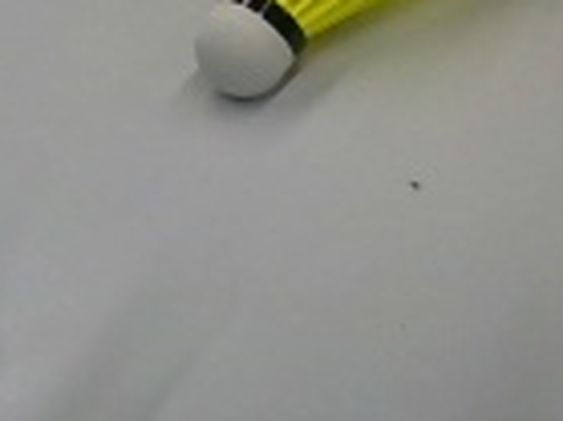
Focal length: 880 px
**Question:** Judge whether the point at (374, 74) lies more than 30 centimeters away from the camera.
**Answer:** No.

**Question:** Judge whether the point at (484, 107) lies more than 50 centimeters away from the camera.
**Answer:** No.

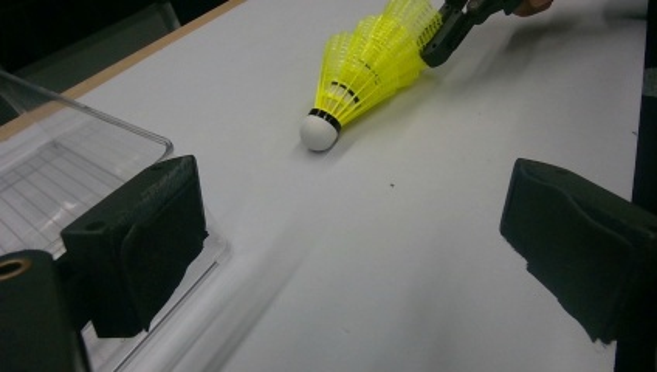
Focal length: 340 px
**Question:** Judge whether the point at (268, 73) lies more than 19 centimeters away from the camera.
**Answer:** Yes.

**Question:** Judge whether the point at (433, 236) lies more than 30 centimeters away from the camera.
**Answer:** No.

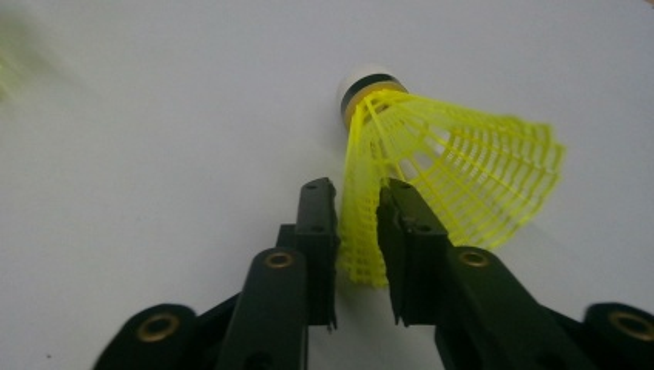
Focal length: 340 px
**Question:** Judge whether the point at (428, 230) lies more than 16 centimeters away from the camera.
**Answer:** No.

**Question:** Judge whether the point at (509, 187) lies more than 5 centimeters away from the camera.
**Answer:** Yes.

